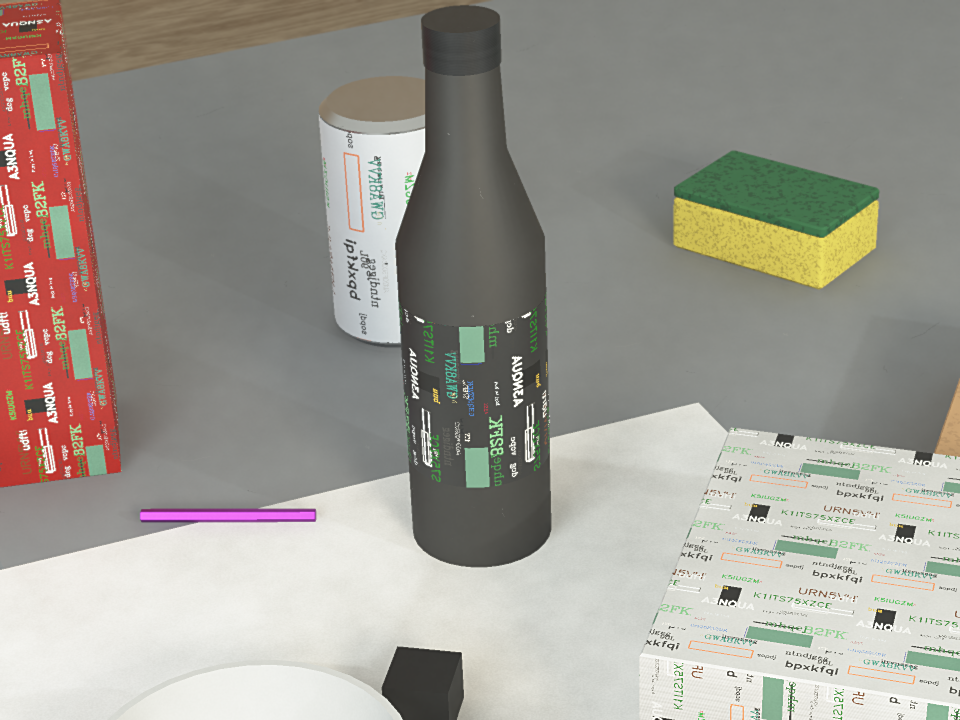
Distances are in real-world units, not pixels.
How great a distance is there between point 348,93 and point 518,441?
246mm

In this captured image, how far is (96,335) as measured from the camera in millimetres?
909

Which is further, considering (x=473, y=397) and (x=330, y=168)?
(x=330, y=168)

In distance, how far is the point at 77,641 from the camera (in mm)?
835

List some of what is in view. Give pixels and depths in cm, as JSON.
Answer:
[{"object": "bottle", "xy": [473, 314], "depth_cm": 81.0}, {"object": "sponge", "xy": [776, 218], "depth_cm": 107.1}]

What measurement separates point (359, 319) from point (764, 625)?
0.36 m

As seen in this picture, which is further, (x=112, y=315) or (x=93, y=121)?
(x=93, y=121)

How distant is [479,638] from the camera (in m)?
0.83

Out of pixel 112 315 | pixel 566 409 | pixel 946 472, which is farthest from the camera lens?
pixel 112 315

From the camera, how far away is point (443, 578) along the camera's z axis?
863 mm

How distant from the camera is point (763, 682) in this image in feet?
2.32

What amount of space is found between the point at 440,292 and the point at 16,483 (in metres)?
0.25

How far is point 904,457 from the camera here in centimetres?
82.0

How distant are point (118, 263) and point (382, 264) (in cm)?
19.3

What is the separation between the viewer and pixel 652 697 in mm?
724

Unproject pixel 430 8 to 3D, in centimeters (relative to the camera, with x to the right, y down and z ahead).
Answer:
(-8.6, -61.0, 359.9)

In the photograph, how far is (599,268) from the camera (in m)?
1.11

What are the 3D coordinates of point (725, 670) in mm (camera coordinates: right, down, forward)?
(84, 106, 709)
